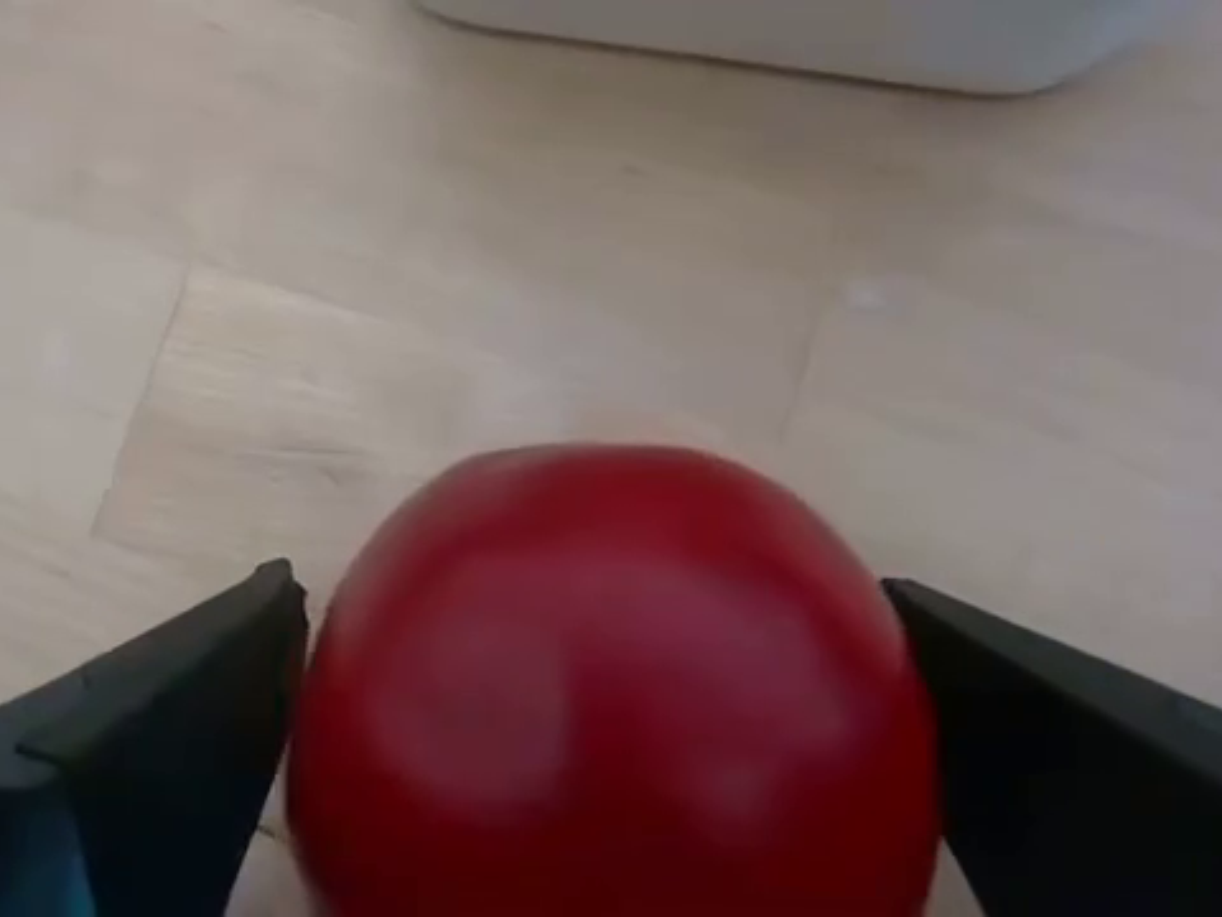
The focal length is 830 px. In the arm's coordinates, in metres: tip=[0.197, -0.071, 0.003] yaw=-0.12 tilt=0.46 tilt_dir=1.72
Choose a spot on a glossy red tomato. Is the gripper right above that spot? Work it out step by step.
Glossy red tomato: pixel (612, 729)
Going straight down, the gripper lands at: (604, 605)
Error right in the picture: about 0.003 m
Error up in the picture: about -0.008 m
Picture right, in the arm's axes = (cos(yaw), sin(yaw)) = (cos(-0.12), sin(-0.12)) = (0.993, -0.120)
Picture up, in the arm's axes = (-sin(yaw), cos(yaw)) = (0.120, 0.993)
Move = error right * picture right + error up * picture up = 0.003 * (0.993, -0.120) + (-0.008) * (0.120, 0.993) = (0.002, -0.008) m
New position = tip + move = (0.197, -0.071) + (0.002, -0.008) = (0.199, -0.079) m
Length of the move = sqrt(0.002^2 + (-0.008)^2) = 0.008 m
Lined up (within 0.02 m)? 0.008 < 0.02, so yes
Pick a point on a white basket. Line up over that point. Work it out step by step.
White basket: pixel (973, 47)
Going straight down, the gripper lands at: (604, 605)
Error right in the picture: about 0.051 m
Error up in the picture: about 0.077 m
Picture right, in the arm's axes = (cos(yaw), sin(yaw)) = (cos(-0.12), sin(-0.12)) = (0.993, -0.120)
Picture up, in the arm's axes = (-sin(yaw), cos(yaw)) = (0.120, 0.993)
Move = error right * picture right + error up * picture up = 0.051 * (0.993, -0.120) + 0.077 * (0.120, 0.993) = (0.060, 0.070) m
New position = tip + move = (0.197, -0.071) + (0.060, 0.070) = (0.257, -0.001) m
Length of the move = sqrt(0.060^2 + 0.070^2) = 0.092 m
Lined up to begin with (within 0.02 m)? 0.092 >= 0.02, so no
